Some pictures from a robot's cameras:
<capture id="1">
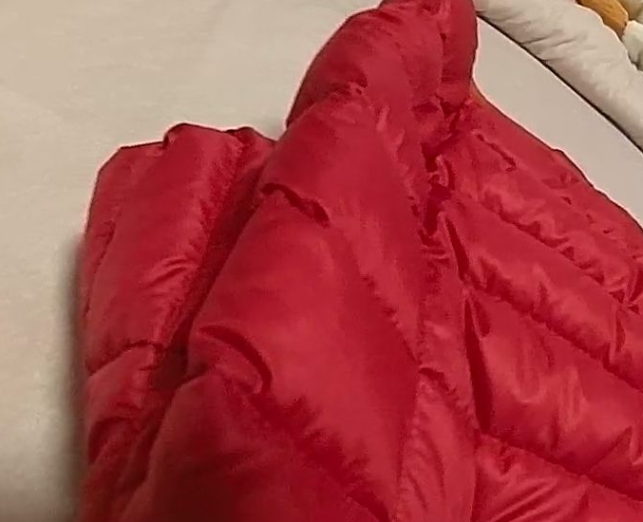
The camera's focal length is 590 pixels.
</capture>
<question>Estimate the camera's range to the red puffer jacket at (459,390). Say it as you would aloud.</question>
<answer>One hundred twelve millimetres</answer>
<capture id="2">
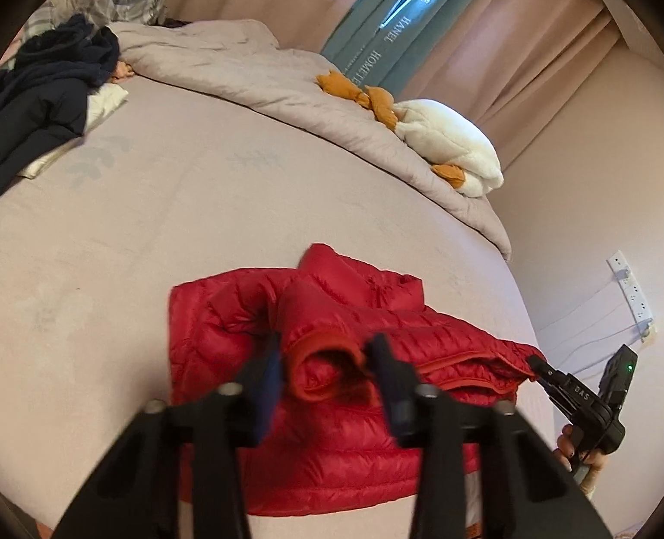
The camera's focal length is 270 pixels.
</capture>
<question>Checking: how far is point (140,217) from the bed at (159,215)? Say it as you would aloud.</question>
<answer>Twenty-six millimetres</answer>
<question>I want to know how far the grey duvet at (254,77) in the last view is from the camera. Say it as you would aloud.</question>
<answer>Five hundred thirty-seven millimetres</answer>
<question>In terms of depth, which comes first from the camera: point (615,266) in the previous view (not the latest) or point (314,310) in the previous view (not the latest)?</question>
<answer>Point (314,310) in the previous view (not the latest)</answer>
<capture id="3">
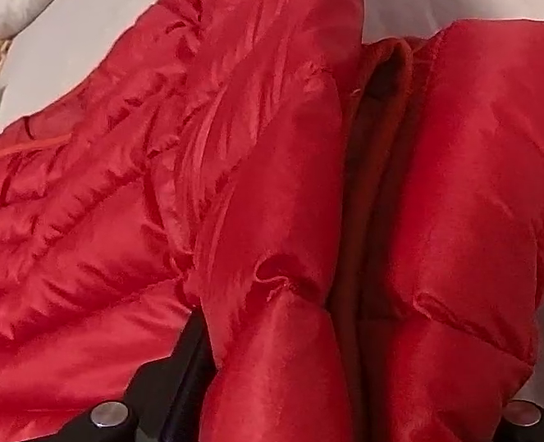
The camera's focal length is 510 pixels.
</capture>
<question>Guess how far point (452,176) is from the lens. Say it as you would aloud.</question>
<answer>Eighty-eight millimetres</answer>
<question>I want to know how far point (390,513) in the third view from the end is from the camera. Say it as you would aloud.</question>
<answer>Eighty-four millimetres</answer>
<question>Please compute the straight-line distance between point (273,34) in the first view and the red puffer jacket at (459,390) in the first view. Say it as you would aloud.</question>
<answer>Two hundred ninety-five millimetres</answer>
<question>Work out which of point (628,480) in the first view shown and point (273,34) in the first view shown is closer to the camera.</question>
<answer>Point (628,480) in the first view shown</answer>
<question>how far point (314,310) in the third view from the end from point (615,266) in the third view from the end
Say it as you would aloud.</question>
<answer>One hundred thirty-five millimetres</answer>
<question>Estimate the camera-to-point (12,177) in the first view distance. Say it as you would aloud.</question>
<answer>One hundred eighty-nine millimetres</answer>
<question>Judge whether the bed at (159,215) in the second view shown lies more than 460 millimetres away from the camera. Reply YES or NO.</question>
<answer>NO</answer>
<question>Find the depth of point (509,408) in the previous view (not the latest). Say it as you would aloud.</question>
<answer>Sixty-three millimetres</answer>
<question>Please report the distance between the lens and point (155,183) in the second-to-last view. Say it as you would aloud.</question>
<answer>Two hundred ninety-seven millimetres</answer>
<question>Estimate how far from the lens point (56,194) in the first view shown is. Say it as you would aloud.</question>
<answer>One hundred ninety-four millimetres</answer>
